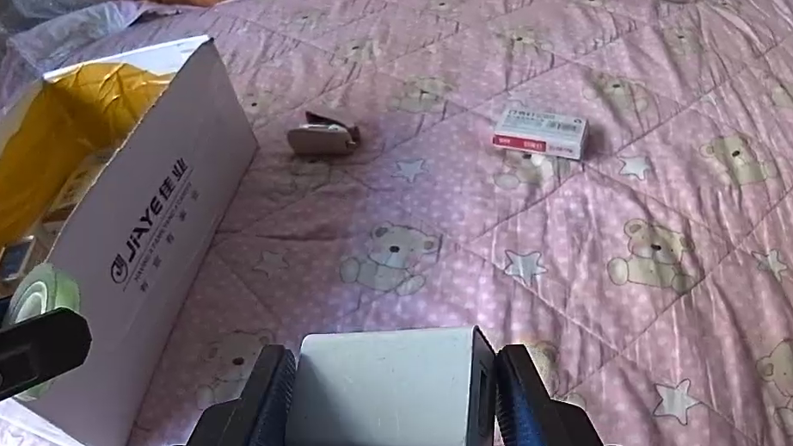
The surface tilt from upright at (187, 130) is 1 degree.
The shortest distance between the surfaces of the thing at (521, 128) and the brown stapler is 11 cm.
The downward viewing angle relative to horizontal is 47 degrees.
